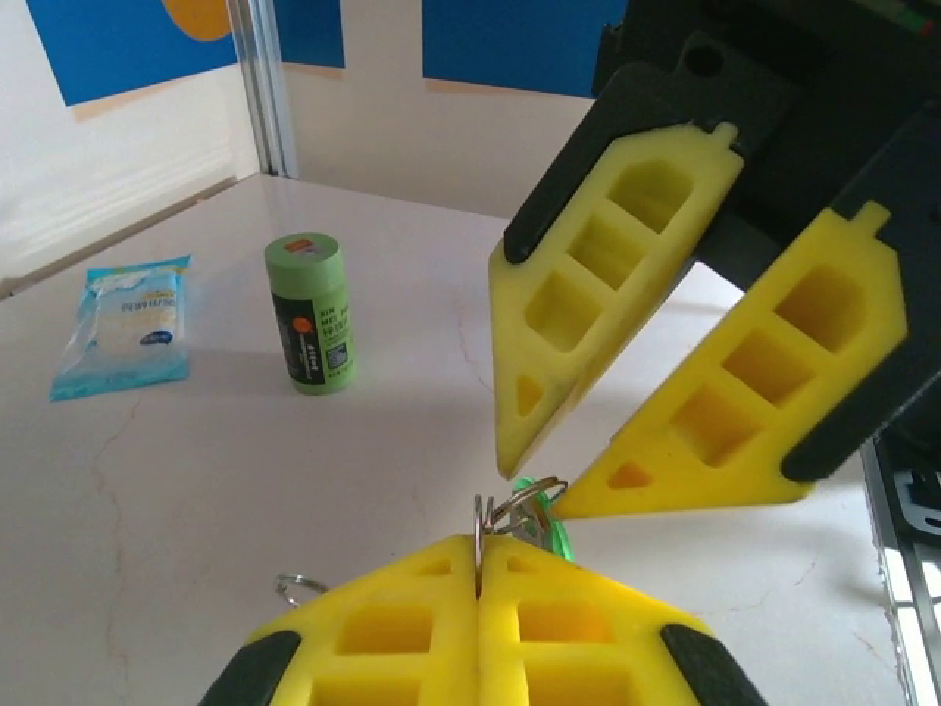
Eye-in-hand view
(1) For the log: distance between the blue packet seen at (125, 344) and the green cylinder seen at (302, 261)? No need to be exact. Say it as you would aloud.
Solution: nineteen centimetres
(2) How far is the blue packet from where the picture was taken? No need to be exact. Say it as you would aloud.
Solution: forty-five centimetres
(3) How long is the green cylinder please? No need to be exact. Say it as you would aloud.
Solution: eleven centimetres
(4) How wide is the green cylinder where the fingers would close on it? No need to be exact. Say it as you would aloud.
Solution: five centimetres
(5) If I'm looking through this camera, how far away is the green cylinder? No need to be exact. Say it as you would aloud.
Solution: thirty-seven centimetres
